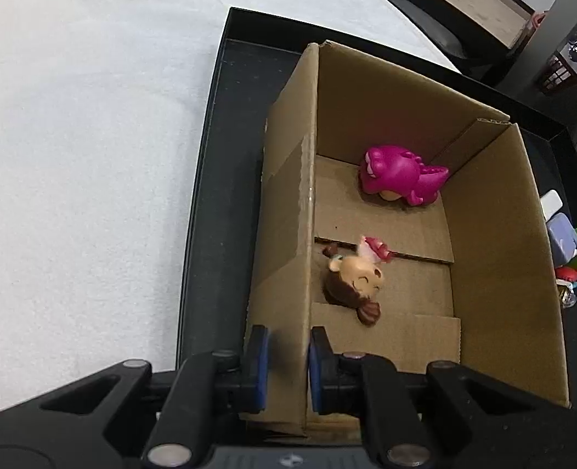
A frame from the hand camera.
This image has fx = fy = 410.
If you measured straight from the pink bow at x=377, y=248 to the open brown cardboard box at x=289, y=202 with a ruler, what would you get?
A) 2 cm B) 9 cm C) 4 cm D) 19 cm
B) 9 cm
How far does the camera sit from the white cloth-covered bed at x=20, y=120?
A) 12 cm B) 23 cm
B) 23 cm
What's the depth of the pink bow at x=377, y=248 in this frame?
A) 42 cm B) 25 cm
B) 25 cm
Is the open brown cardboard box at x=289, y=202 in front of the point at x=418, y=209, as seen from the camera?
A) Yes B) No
A) Yes
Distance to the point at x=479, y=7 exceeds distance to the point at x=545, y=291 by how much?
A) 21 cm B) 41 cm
B) 41 cm
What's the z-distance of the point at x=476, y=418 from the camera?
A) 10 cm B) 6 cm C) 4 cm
B) 6 cm
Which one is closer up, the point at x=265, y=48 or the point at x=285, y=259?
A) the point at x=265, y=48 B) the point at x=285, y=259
B) the point at x=285, y=259
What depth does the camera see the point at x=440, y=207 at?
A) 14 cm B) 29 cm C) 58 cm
B) 29 cm
